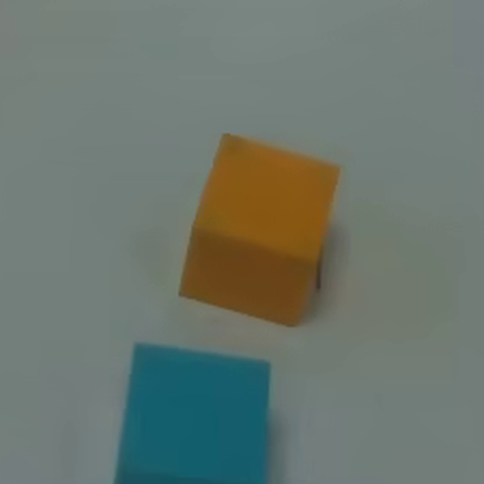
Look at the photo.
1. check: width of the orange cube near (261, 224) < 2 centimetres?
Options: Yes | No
No
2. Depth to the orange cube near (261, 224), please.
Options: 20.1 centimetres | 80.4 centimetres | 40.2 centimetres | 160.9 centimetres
40.2 centimetres
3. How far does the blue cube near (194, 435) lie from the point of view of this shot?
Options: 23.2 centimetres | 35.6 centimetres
35.6 centimetres
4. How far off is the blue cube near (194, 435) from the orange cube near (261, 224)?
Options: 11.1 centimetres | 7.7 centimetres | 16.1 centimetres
7.7 centimetres
